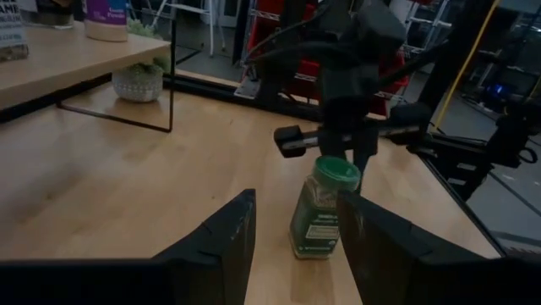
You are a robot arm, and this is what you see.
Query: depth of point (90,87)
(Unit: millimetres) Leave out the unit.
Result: 552
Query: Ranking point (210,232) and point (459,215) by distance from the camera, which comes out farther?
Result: point (459,215)
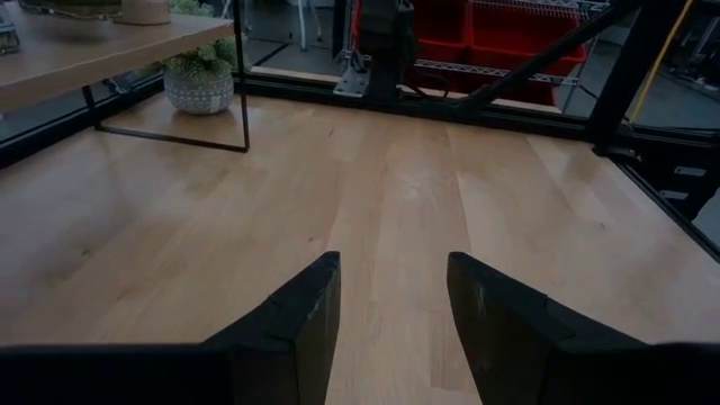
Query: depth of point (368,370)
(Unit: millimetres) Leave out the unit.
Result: 220
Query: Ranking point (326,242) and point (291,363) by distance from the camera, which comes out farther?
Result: point (326,242)
